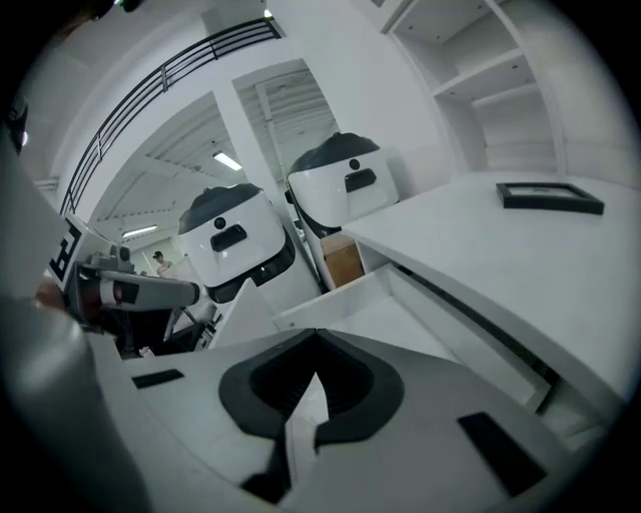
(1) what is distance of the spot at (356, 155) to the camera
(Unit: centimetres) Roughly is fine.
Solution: 62 cm
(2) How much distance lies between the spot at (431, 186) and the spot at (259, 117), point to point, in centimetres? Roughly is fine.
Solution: 277 cm
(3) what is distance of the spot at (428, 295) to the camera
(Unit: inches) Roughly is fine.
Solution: 8 in
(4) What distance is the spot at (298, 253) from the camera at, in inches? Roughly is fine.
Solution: 34 in
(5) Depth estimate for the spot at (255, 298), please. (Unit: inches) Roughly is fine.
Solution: 12 in
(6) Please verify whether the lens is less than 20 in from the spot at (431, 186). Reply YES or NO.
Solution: NO
